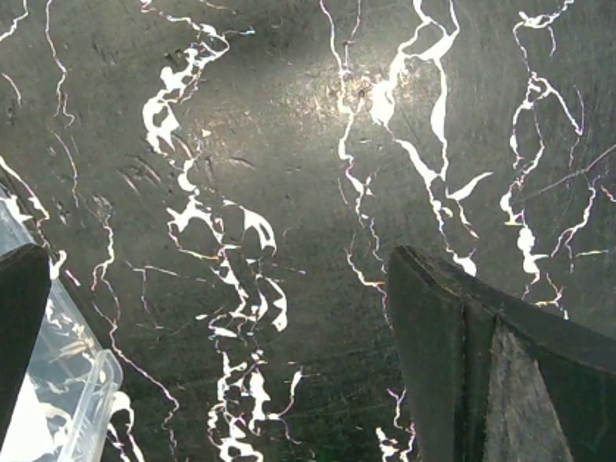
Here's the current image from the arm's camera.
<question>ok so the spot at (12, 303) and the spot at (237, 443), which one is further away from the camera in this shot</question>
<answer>the spot at (237, 443)</answer>
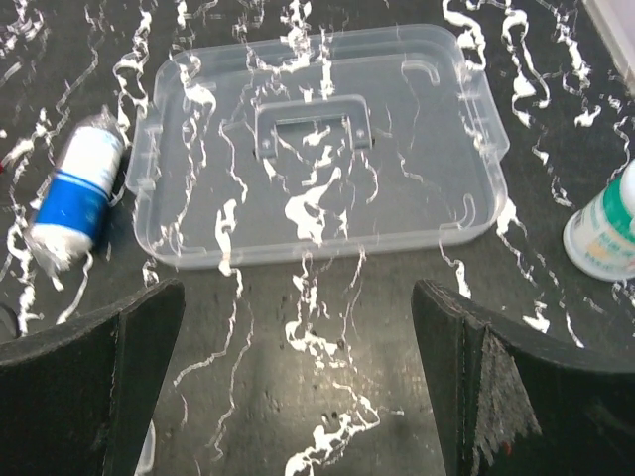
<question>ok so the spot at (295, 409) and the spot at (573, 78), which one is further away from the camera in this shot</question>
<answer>the spot at (573, 78)</answer>
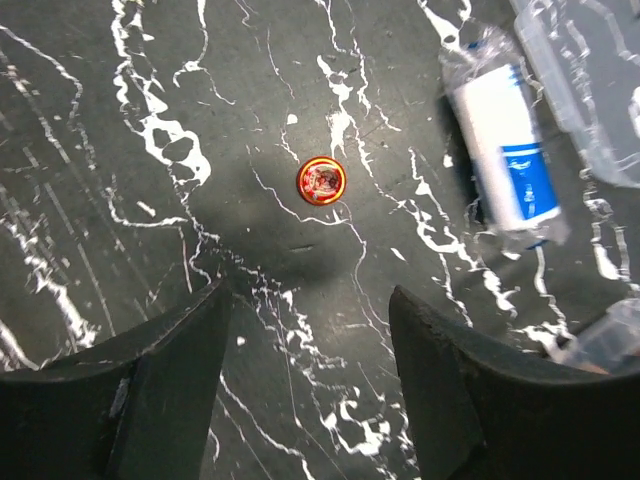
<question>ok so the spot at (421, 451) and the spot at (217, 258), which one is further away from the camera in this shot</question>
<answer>the spot at (217, 258)</answer>
